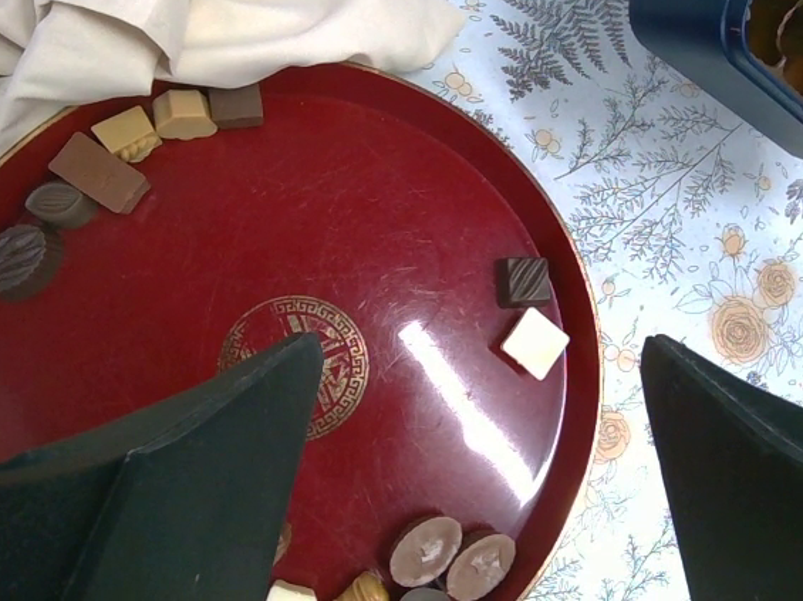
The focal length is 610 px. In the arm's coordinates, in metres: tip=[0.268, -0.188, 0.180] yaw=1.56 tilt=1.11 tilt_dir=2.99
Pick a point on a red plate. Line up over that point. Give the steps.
Red plate: at (326, 223)
Going straight down, the gripper lands at: (400, 373)
Offset right in the image ≈ -0.041 m
Offset up in the image ≈ 0.074 m
Image right, in the arm's axes = (cos(yaw), sin(yaw)) = (cos(1.56), sin(1.56)) = (0.011, 1.000)
Image up, in the arm's axes = (-sin(yaw), cos(yaw)) = (-1.000, 0.011)
Move = offset right * image right + offset up * image up = -0.041 * (0.011, 1.000) + 0.074 * (-1.000, 0.011) = (-0.074, -0.040) m
New position = tip + move = (0.268, -0.188) + (-0.074, -0.040) = (0.194, -0.228) m
Length of the move = sqrt((-0.074)^2 + (-0.040)^2) = 0.084 m
Lined up already (within 0.02 m)? 0.084 >= 0.02, so no
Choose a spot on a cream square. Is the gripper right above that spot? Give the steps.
Cream square: at (535, 344)
Going straight down, the gripper lands at: (400, 373)
Offset right in the image ≈ 0.065 m
Offset up in the image ≈ 0.015 m
Image right, in the arm's axes = (cos(yaw), sin(yaw)) = (cos(1.56), sin(1.56)) = (0.011, 1.000)
Image up, in the arm's axes = (-sin(yaw), cos(yaw)) = (-1.000, 0.011)
Move = offset right * image right + offset up * image up = 0.065 * (0.011, 1.000) + 0.015 * (-1.000, 0.011) = (-0.014, 0.065) m
New position = tip + move = (0.268, -0.188) + (-0.014, 0.065) = (0.254, -0.123) m
Length of the move = sqrt((-0.014)^2 + 0.065^2) = 0.066 m
Lined up (within 0.02 m)? 0.066 >= 0.02, so no
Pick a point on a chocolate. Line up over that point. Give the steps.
Chocolate: at (20, 259)
Going straight down, the gripper lands at: (400, 373)
Offset right in the image ≈ -0.165 m
Offset up in the image ≈ 0.044 m
Image right, in the arm's axes = (cos(yaw), sin(yaw)) = (cos(1.56), sin(1.56)) = (0.011, 1.000)
Image up, in the arm's axes = (-sin(yaw), cos(yaw)) = (-1.000, 0.011)
Move = offset right * image right + offset up * image up = -0.165 * (0.011, 1.000) + 0.044 * (-1.000, 0.011) = (-0.046, -0.165) m
New position = tip + move = (0.268, -0.188) + (-0.046, -0.165) = (0.222, -0.353) m
Length of the move = sqrt((-0.046)^2 + (-0.165)^2) = 0.171 m
Lined up already (within 0.02 m)? 0.171 >= 0.02, so no
